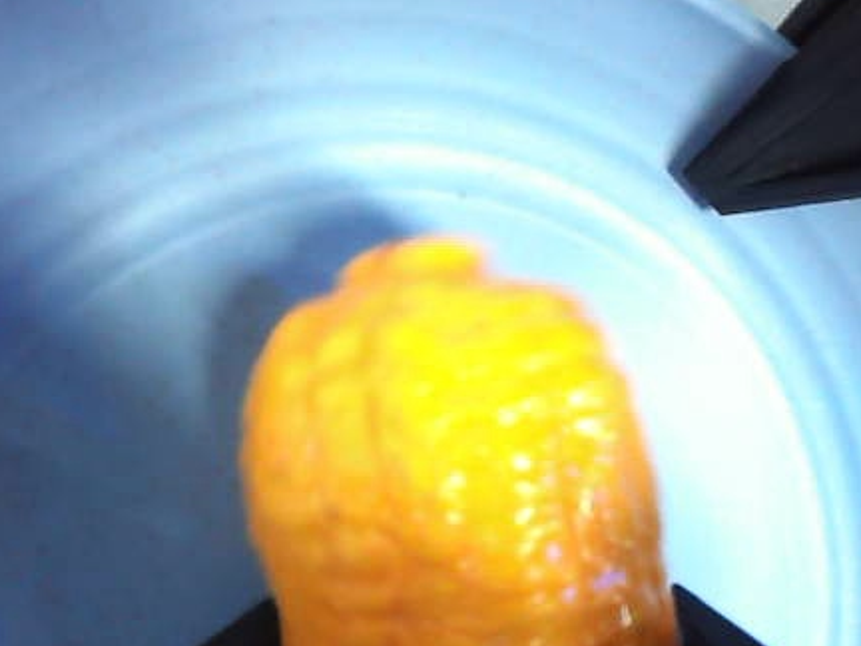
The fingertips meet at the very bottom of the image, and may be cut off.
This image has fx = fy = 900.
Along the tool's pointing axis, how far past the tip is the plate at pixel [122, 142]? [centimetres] 3.0 cm
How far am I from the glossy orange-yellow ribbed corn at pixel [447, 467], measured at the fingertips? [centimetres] 3.2 cm
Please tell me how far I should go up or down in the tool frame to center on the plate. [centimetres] up: 6.0 cm
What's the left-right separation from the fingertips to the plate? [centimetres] left: 5.3 cm
